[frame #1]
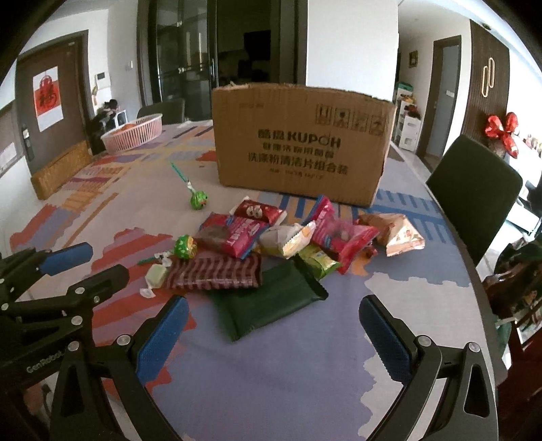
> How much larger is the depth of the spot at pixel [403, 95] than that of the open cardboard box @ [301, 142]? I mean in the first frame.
93.5 inches
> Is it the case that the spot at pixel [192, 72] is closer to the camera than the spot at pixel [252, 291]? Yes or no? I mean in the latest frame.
no
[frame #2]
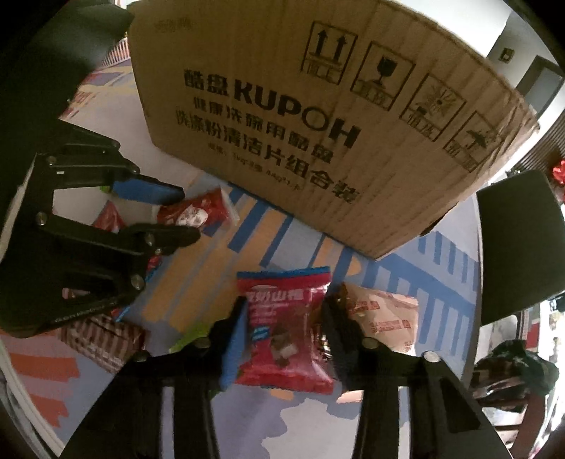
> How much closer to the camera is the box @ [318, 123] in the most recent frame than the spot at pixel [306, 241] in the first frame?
4.3 inches
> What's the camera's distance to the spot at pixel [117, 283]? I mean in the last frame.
2.9 inches
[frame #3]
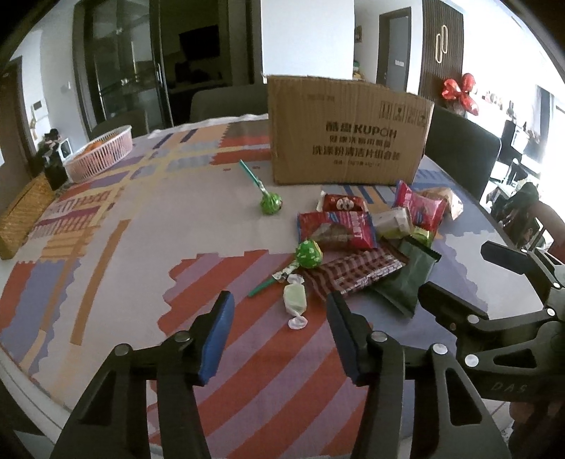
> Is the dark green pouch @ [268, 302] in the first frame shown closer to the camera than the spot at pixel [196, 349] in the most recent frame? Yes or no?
no
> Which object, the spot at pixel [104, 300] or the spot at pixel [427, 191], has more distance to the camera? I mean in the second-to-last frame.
the spot at pixel [427, 191]
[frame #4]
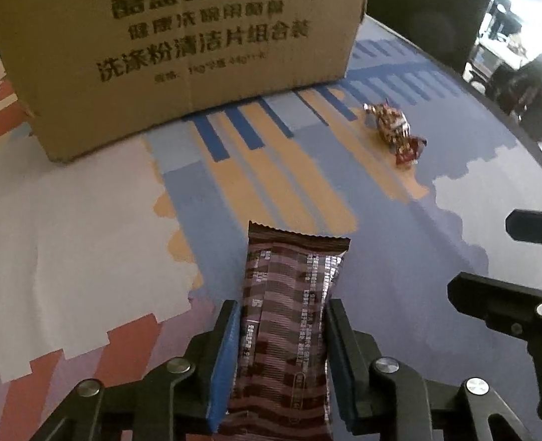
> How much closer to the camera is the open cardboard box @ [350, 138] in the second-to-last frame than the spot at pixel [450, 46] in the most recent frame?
9.9 inches
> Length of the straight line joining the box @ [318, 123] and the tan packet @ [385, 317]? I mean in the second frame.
4.5 inches
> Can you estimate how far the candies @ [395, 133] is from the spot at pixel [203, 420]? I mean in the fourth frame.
7.3 inches
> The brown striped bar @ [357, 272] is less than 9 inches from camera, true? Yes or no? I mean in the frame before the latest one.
yes
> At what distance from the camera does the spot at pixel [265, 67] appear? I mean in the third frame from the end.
2.7 inches
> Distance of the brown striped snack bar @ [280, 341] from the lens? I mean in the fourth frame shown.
4.2 inches
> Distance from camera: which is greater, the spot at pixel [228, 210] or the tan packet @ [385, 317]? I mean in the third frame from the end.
the spot at pixel [228, 210]
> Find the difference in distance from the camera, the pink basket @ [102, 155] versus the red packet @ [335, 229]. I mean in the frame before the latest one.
7.2 inches
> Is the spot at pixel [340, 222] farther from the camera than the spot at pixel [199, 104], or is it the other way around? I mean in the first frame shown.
the spot at pixel [199, 104]
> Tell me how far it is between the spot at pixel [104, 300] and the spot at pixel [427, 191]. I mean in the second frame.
5.8 inches
